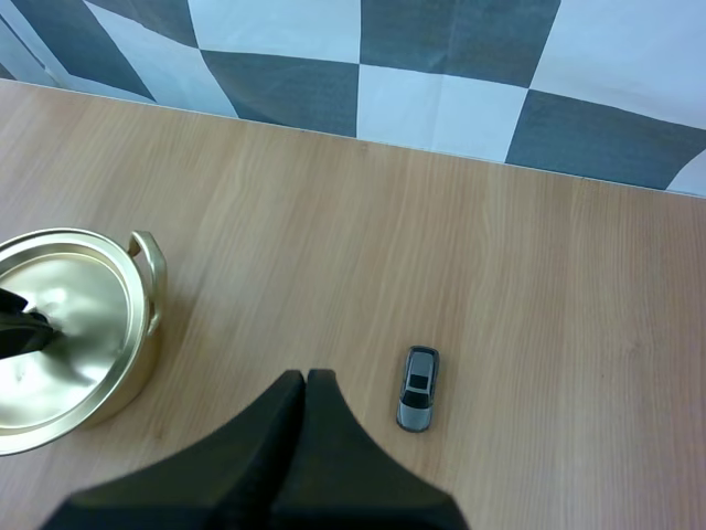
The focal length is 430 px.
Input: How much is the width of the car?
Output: approx. 2.6 centimeters
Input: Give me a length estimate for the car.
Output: approx. 6.5 centimeters
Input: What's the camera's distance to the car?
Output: approx. 33.0 centimeters
